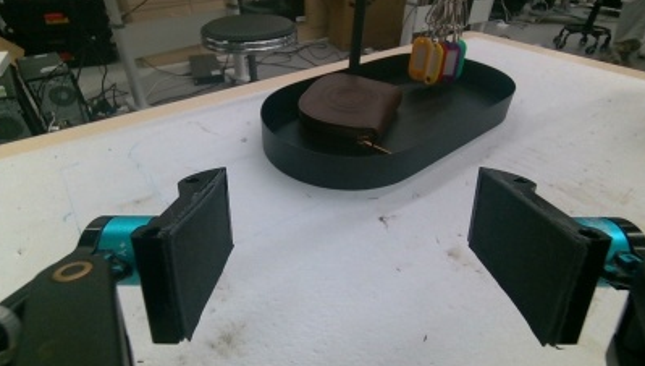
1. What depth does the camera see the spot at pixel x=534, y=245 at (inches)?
I'd estimate 3.2 inches.
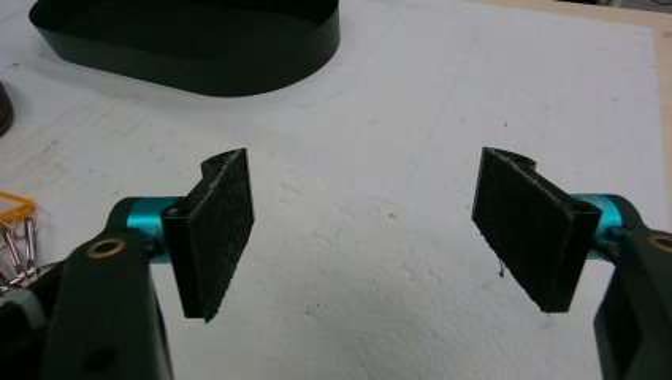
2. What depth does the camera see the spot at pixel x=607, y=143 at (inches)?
I'd estimate 7.8 inches.
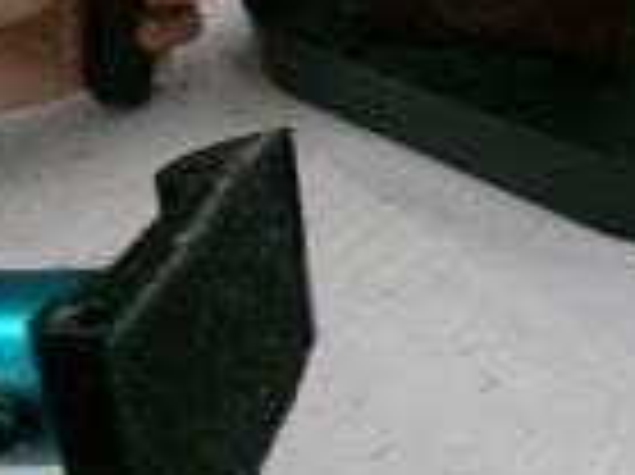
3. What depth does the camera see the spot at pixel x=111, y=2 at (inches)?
I'd estimate 15.0 inches.
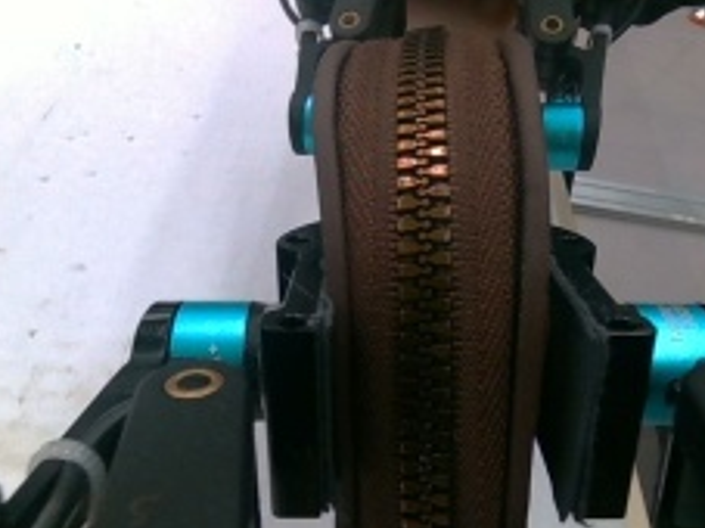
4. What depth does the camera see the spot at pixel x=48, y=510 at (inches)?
I'd estimate 2.5 inches.
